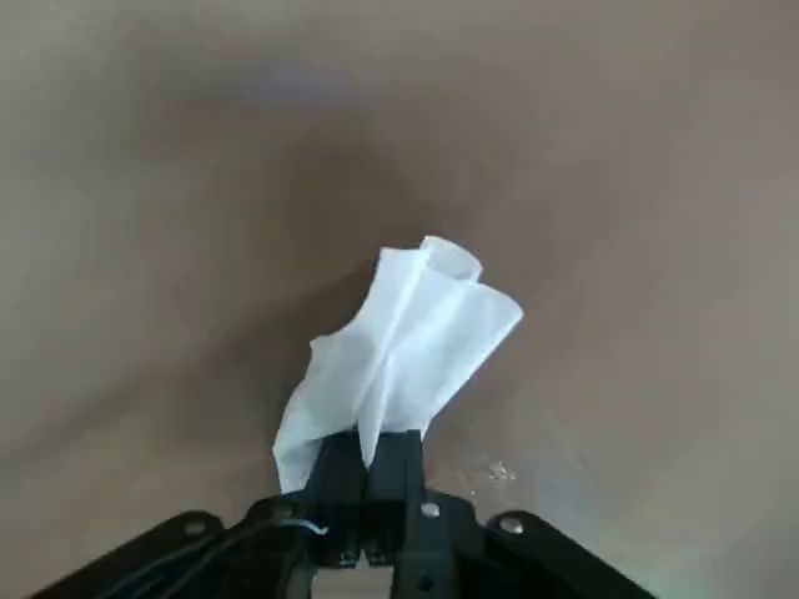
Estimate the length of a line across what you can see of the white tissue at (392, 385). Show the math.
True size ≈ 4.1 cm
Opposite edges: (332, 334), (431, 418)
Apparent size = √((431 - 332)² + (418 - 334)²) = 130 px
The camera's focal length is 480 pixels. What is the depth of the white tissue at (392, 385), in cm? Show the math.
Distance from the camera = focal length · true size / apparent size = 480 · 4.1 / 130 = 15.1 cm
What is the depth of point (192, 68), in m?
0.112
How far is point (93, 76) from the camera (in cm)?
10.9
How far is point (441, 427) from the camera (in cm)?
17.8
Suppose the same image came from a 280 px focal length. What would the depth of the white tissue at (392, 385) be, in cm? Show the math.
Distance from the camera = focal length · true size / apparent size = 280 · 4.1 / 130 = 8.8 cm
